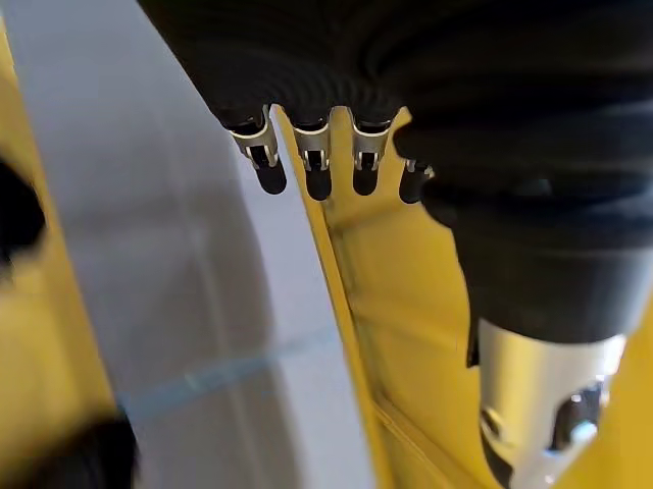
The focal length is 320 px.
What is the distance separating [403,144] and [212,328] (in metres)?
0.60

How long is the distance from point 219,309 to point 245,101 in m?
0.56

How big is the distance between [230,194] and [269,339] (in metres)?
0.29

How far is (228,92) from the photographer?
85 mm

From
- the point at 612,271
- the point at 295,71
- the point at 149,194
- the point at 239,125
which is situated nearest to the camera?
the point at 612,271

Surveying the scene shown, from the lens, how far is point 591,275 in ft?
0.17

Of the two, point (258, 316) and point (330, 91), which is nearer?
point (330, 91)

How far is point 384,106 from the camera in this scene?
0.09 meters

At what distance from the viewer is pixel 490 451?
7.1 centimetres

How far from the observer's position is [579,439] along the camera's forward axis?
0.06 metres

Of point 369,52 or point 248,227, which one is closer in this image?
point 369,52

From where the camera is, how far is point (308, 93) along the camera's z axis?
0.08 meters

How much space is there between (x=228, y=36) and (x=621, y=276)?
0.08 m

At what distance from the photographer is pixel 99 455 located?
241mm

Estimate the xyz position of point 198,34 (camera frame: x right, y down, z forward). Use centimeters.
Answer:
(-2.8, -4.7, 6.6)

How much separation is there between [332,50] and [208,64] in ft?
0.11

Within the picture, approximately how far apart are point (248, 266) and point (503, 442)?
584mm

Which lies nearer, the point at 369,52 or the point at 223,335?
the point at 369,52

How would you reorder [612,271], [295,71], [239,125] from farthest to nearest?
[239,125] > [295,71] > [612,271]

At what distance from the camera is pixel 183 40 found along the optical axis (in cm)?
6.8

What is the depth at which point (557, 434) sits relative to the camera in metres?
0.06

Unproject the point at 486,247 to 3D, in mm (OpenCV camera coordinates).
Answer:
(28, -3, 58)

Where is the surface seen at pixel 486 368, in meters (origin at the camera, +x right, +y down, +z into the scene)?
(0.033, 0.023, 0.069)
